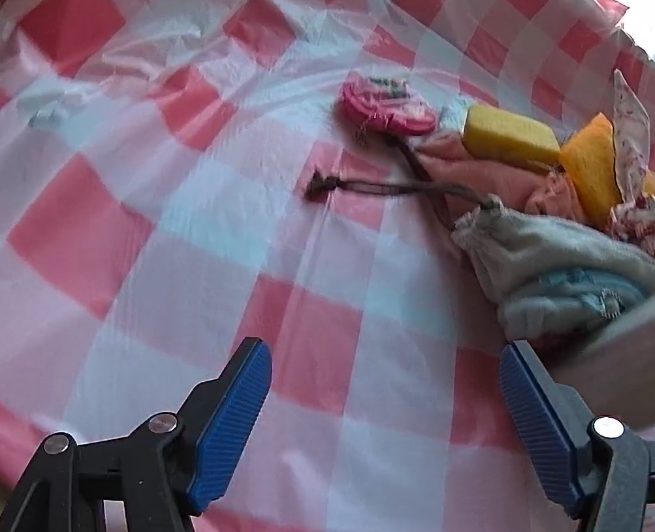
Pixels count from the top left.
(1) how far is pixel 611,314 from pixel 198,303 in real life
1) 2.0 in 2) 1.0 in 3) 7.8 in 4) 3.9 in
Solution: 3)
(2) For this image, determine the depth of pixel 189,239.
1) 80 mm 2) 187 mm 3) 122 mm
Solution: 2)
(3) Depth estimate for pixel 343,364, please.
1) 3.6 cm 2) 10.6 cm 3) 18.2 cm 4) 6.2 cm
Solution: 3)
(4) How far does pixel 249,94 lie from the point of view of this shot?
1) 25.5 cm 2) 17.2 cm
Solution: 1)
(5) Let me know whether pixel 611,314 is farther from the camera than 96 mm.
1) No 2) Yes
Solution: 2)
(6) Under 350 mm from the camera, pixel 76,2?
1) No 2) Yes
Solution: 2)
